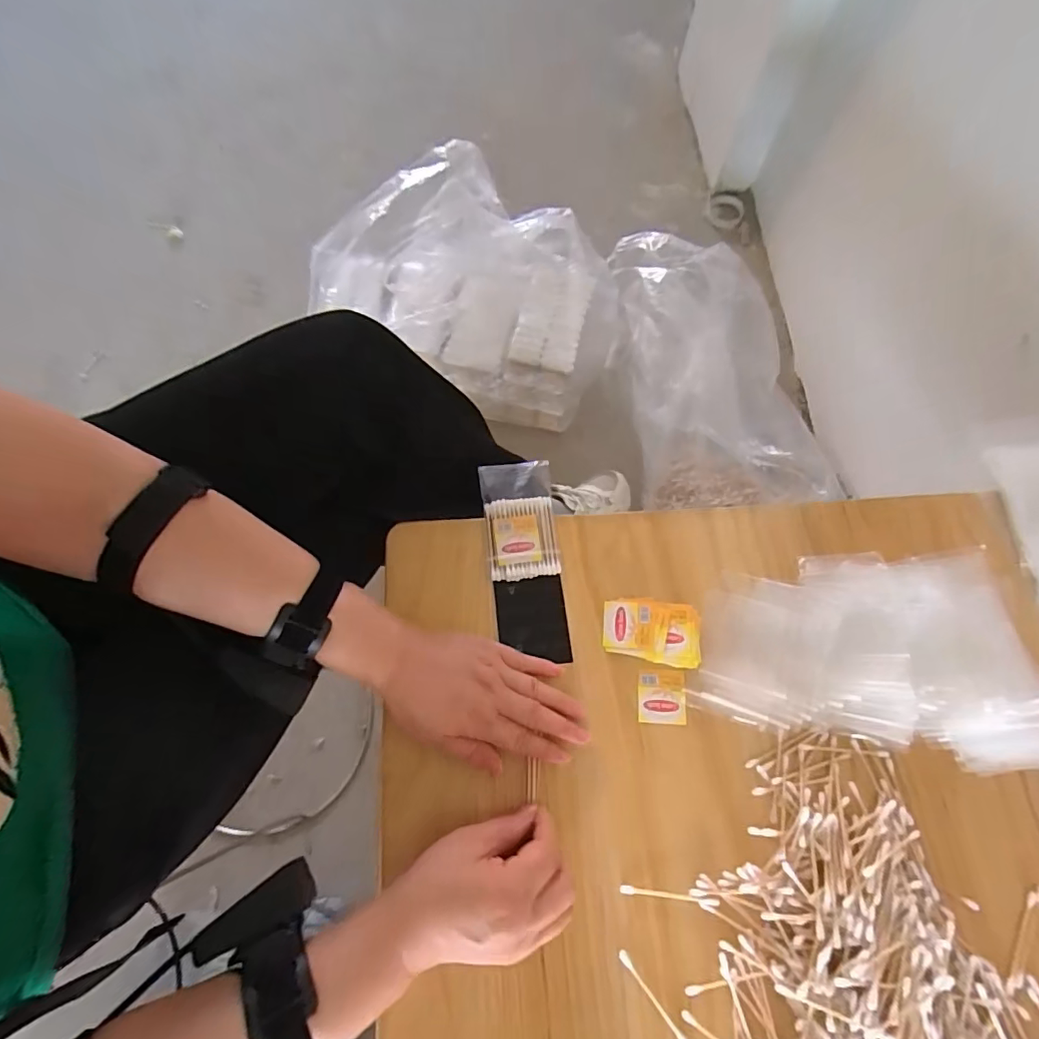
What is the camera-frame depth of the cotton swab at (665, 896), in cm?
38.8
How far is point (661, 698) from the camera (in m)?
0.437
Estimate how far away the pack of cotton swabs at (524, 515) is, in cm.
48.2
